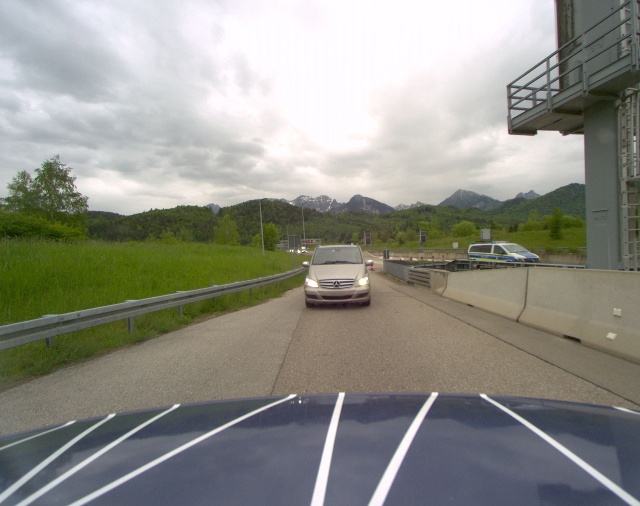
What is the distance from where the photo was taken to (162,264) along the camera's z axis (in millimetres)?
12527

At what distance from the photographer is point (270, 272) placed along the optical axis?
17483 millimetres

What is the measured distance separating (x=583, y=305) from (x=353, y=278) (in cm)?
483

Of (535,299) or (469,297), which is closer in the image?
(535,299)

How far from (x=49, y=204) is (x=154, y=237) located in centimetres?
1003

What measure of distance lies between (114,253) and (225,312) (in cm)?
885

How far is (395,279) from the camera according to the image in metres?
16.2

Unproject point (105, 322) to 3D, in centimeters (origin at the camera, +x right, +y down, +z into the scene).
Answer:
(-363, 118, 503)

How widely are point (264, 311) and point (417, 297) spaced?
534 centimetres

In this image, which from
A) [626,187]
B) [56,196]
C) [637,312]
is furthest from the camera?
[56,196]

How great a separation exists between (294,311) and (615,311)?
6903 millimetres

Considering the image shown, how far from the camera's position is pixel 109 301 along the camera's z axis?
7819 millimetres

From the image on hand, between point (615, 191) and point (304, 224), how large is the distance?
46.8 meters

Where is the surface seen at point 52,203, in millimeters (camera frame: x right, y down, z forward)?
(-29313, -5494, 33230)

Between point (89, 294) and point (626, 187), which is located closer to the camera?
point (626, 187)

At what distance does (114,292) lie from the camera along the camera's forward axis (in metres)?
8.27

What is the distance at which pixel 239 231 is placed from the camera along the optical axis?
63.2m

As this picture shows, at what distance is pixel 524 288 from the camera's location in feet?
17.5

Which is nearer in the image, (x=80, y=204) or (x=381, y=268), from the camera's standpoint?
(x=381, y=268)

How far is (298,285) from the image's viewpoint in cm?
1478

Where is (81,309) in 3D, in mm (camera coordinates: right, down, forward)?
(-5320, 1279, 6686)

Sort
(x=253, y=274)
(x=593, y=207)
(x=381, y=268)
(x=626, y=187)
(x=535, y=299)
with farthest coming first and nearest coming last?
(x=381, y=268)
(x=253, y=274)
(x=593, y=207)
(x=626, y=187)
(x=535, y=299)

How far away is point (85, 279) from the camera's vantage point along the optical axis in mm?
8536
